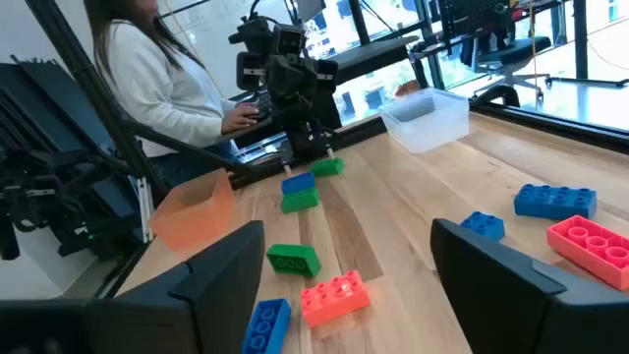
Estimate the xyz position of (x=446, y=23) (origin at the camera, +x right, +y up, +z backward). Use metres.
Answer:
(0.908, 1.117, -2.278)

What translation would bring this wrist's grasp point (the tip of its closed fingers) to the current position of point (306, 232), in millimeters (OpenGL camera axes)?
(-32, -63, -368)

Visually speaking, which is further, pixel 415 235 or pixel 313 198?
pixel 313 198

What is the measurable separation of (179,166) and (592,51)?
3.743 m

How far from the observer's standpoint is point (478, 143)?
544mm

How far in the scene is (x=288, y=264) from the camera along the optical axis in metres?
0.392

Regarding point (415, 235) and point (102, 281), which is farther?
point (102, 281)

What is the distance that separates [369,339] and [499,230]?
0.172 meters

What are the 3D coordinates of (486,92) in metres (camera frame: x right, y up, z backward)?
(0.338, 0.173, -0.643)

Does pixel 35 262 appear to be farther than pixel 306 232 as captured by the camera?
Yes

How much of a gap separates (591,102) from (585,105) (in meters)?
0.062

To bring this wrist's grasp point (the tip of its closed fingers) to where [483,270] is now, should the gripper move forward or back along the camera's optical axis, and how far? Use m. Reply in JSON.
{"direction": "back", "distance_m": 0.033}

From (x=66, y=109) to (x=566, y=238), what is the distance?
3.256m

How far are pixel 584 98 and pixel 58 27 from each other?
3314 mm

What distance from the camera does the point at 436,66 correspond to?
10.741 feet

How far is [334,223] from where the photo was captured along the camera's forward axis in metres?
0.473

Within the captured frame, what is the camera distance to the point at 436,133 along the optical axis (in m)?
0.571

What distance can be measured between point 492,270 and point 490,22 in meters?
2.658

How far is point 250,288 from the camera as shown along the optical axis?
3.60 inches

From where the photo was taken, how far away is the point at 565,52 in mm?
3010

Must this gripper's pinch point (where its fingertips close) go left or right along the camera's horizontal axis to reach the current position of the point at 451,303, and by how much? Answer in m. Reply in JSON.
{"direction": "right", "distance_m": 0.028}

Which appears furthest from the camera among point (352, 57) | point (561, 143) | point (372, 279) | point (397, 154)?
point (352, 57)

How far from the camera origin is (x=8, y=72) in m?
2.296

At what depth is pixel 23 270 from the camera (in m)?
2.464

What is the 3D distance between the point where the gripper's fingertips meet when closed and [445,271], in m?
0.032

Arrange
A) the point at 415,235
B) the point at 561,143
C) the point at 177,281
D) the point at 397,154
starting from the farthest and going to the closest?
the point at 397,154
the point at 561,143
the point at 415,235
the point at 177,281

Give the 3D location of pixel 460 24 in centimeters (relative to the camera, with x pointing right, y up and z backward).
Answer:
(98.8, 108.9, -223.3)
